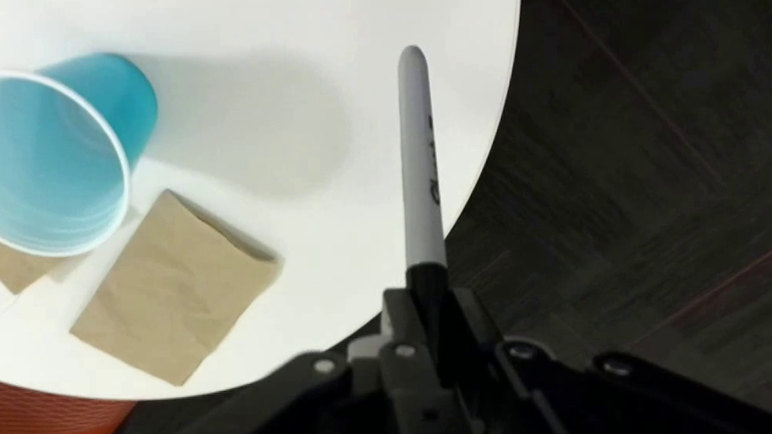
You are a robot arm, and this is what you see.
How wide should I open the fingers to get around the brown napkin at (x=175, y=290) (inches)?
4.2 in

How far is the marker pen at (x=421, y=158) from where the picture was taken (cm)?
18.4 cm

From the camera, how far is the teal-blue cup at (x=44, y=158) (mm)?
342 mm

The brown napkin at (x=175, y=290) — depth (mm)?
456 mm

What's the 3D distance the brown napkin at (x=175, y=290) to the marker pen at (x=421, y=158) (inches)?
12.4 in

